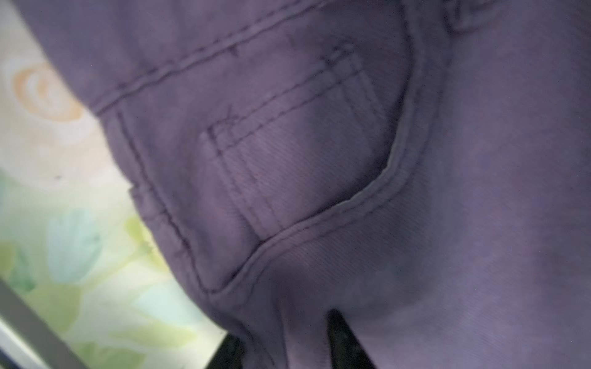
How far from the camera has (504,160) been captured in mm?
83

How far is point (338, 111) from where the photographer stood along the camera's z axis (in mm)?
75

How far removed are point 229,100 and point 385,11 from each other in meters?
0.060

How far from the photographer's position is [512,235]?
3.48 inches

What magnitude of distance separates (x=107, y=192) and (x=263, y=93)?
67 millimetres

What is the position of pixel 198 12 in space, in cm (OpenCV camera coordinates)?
(-2.8, -5.1, 6.3)

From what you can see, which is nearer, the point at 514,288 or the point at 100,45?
the point at 100,45

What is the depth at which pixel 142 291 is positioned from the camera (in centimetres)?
8.6

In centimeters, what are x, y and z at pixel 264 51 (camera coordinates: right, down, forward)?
(-0.9, -4.4, 6.8)

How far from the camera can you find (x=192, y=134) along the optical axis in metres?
0.072

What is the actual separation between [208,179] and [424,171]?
0.083m

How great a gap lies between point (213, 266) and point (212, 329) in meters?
0.031

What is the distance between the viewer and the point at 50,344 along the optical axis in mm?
89

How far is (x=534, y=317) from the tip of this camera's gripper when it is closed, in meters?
0.113

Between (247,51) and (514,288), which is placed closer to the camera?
(247,51)

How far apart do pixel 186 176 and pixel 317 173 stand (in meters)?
0.048

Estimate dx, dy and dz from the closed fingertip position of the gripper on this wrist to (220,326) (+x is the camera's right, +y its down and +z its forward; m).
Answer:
(-0.030, 0.003, -0.009)

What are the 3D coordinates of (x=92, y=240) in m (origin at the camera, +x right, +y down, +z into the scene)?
(-0.077, 0.018, 0.081)

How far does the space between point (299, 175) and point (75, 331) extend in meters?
0.115

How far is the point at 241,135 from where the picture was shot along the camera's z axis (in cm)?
7.2

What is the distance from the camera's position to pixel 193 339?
92 millimetres

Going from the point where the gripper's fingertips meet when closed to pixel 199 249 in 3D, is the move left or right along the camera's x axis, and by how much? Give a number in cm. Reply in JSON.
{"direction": "left", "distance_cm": 3.6}

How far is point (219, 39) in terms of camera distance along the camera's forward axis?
65mm
